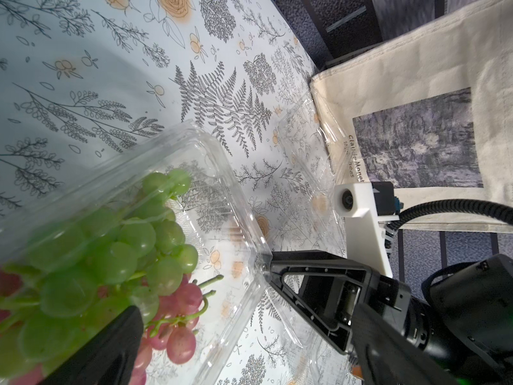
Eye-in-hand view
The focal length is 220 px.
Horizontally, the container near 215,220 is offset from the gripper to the left.
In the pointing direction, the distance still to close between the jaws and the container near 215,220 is 12.9 cm.
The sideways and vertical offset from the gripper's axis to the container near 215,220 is 2.9 cm left and 4.1 cm down.
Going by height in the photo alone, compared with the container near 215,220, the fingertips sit lower.
